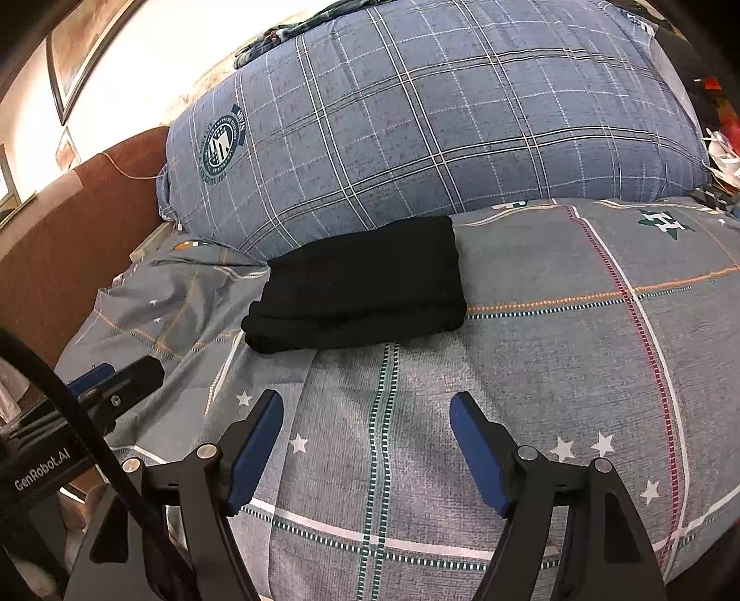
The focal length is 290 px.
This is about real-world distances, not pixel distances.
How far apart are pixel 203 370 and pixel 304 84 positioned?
517 millimetres

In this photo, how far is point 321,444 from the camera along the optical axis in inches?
8.21

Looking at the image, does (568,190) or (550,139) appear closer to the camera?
(550,139)

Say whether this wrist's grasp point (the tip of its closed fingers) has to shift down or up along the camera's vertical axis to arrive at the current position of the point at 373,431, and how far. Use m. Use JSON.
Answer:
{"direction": "down", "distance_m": 0.045}

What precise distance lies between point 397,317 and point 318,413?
104 mm

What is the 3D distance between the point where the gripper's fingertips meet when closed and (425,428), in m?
0.077

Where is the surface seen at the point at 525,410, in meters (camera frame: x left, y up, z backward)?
(-0.108, -0.062, -0.164)

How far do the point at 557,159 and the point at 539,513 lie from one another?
0.494m

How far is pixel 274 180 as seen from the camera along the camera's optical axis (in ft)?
1.579

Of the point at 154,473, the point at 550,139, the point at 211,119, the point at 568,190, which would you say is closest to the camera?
the point at 154,473

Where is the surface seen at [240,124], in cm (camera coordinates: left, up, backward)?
(25.9, 40.1, -44.7)

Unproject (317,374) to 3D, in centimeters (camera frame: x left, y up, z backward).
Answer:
(4.4, -5.2, -26.1)

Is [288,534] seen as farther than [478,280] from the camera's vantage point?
No

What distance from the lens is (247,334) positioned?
11.90 inches

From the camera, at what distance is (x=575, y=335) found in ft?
0.594

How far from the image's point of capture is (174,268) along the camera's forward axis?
480mm

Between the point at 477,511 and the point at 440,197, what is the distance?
439mm

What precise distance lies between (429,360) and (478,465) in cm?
13.3

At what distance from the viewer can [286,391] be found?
25.9 centimetres

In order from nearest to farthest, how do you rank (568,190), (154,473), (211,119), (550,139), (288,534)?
(154,473), (288,534), (550,139), (568,190), (211,119)

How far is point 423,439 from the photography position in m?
0.177

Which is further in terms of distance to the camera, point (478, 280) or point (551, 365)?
point (478, 280)

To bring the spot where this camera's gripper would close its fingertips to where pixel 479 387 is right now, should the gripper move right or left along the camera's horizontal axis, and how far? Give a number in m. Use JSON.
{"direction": "right", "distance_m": 0.073}

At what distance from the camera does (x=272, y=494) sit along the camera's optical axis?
19.1 centimetres

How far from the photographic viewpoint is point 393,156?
1.351ft

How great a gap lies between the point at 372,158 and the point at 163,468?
0.482 meters

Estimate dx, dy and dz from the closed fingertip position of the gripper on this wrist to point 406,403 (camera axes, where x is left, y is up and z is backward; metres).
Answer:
(-0.030, -0.026, -0.076)
